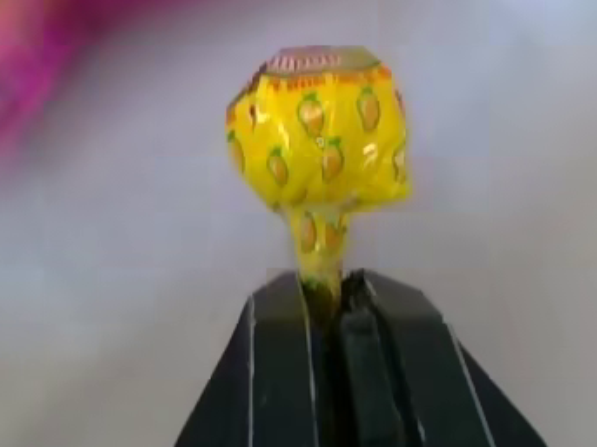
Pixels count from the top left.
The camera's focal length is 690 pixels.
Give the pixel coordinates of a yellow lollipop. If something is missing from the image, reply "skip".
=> (x=319, y=134)
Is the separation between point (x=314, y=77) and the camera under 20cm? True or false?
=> true
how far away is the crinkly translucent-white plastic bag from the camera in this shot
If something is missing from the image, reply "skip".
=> skip
